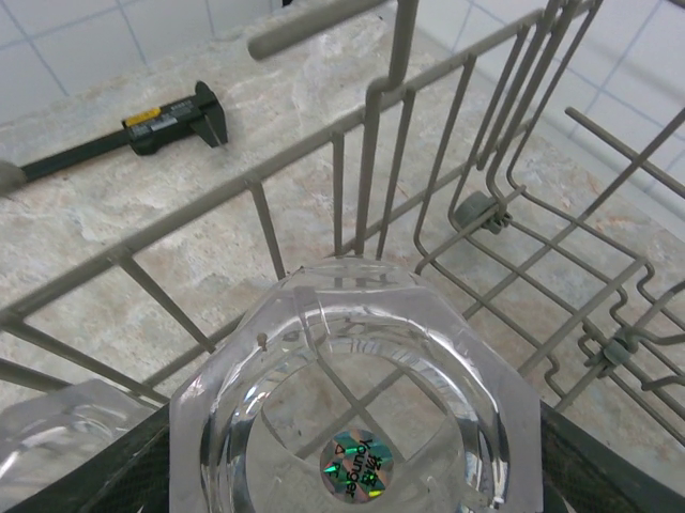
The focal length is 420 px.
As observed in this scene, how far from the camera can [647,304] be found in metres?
0.28

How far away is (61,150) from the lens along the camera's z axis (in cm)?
33.1

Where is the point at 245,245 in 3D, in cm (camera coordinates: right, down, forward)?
(-7.1, -0.8, 29.3)

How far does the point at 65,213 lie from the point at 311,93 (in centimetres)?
21.9

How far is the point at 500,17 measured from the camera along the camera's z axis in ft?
1.22

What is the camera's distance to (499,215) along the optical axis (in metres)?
0.27

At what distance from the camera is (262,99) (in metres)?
0.37

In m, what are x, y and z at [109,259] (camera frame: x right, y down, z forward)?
(-0.059, 0.001, 0.103)

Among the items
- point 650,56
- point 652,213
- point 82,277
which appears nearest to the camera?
point 82,277

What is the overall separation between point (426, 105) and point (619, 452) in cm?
29.2

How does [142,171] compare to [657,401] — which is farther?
[142,171]

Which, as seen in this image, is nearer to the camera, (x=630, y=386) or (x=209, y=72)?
(x=630, y=386)

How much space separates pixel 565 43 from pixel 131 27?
15.81 inches

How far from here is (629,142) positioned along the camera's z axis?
34.2cm

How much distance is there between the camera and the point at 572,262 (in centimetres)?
29.3

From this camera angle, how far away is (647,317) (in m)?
0.26

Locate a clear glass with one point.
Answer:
(353, 416)

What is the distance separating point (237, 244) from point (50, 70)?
27.9 cm
